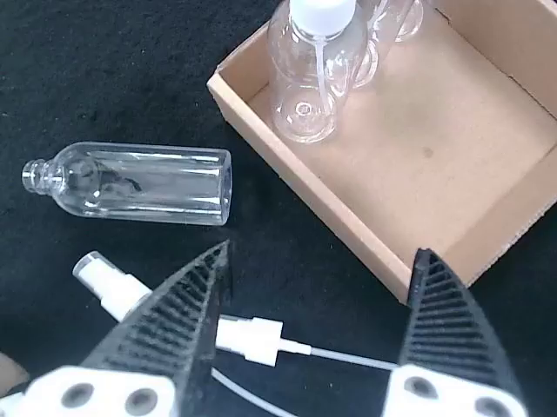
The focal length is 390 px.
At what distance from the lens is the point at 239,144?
245mm

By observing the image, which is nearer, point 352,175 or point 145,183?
point 145,183

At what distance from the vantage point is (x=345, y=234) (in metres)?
0.20

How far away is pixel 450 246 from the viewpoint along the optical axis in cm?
23.0

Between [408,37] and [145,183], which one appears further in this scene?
[408,37]

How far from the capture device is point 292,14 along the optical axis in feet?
0.47

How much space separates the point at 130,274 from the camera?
233mm

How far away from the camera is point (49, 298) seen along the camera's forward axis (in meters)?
0.23

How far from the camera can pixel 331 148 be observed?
0.24 meters

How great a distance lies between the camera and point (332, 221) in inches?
7.94

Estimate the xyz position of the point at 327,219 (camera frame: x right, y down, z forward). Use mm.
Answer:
(29, 8, 213)

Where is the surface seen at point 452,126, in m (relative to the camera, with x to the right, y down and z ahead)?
(0.110, -0.048, 0.244)

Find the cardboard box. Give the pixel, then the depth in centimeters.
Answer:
[452,148], 24.2 centimeters

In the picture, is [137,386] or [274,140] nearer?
[137,386]

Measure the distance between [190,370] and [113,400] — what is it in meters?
0.02

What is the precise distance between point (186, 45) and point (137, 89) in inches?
1.70

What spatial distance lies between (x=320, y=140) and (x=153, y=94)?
0.366 ft

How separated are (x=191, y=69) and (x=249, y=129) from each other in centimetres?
8.8
